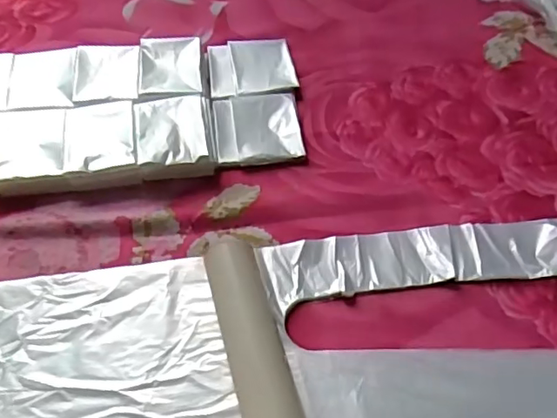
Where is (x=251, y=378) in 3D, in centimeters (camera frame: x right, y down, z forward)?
(-1.7, 11.1, 36.7)

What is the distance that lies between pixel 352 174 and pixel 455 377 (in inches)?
7.70

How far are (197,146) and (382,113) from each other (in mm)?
185

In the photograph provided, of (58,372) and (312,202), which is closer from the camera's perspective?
(58,372)

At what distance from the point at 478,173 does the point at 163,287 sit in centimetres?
29.1

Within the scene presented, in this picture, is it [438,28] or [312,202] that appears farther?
[438,28]

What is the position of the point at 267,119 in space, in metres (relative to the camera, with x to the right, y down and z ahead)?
(-0.010, -0.085, 0.533)

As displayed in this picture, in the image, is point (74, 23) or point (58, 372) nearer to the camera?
point (58, 372)

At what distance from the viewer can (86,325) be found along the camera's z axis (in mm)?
421

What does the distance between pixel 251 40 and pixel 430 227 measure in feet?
0.934

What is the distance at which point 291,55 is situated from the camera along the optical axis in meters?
0.584

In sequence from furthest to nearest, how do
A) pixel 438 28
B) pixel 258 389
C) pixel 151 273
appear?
pixel 438 28, pixel 151 273, pixel 258 389

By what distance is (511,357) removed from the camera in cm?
39.3

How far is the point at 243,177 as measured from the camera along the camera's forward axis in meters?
0.505

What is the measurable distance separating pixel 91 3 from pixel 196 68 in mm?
199

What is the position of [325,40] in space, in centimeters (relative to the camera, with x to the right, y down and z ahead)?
(5.2, -18.4, 61.2)

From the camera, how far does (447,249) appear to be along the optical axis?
44.7 centimetres

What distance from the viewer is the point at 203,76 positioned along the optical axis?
0.568 m

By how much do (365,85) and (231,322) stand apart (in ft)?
0.967

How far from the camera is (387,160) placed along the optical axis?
1.677 ft

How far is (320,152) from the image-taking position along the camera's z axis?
51.9cm

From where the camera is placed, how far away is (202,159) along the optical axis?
1.613 ft

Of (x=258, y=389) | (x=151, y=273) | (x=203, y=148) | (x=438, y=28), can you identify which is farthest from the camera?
(x=438, y=28)
